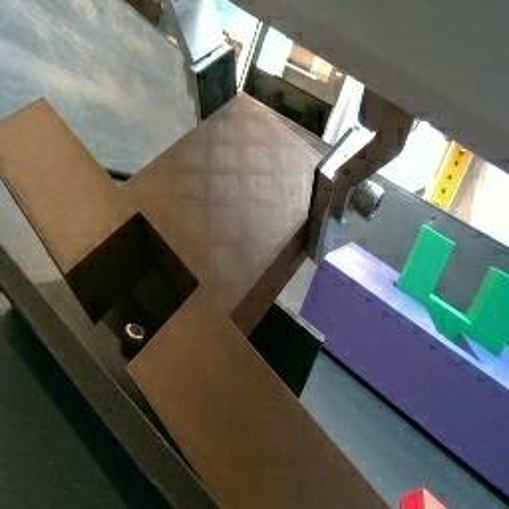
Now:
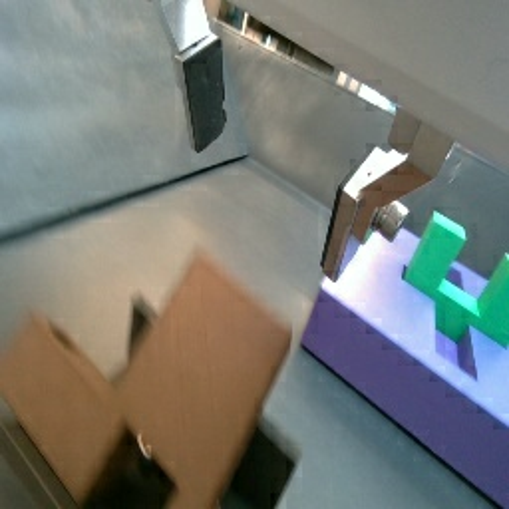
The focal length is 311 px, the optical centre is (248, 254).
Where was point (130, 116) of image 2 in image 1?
[130, 109]
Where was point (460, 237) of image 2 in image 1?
[448, 241]
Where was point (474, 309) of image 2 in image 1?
[465, 318]
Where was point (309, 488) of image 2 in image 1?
hidden
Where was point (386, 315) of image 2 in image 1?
[384, 293]
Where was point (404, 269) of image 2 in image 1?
[394, 282]
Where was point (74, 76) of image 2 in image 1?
[83, 51]
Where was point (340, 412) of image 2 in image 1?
[339, 387]
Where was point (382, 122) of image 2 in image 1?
hidden
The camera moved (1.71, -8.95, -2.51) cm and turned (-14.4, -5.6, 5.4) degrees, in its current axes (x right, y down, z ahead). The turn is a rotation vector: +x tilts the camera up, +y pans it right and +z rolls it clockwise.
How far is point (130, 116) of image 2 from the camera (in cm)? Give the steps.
Match in image 1: (130, 109)
Lens distortion: small, but non-square pixels can throw off triangulation
Estimated depth ≈ 38.2 cm
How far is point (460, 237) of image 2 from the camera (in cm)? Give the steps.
Match in image 1: (448, 241)
Lens distortion: small
With the camera's turn undone = (448, 241) rotated by (14.4, 5.6, -5.4) degrees = (500, 133)
Disparity in y = 133 - 237 = -104 px
Pixels from centre = 133 - 254 = -121 px
Depth = (focal length * move down - pixels from centre * move ahead) / disparity = (311 * (-8.95) - (-121) * (-2.51)) / (-104) = (-2783.45 - 303.71) / (-104) = -3087.16 / (-104) = 29.7 cm
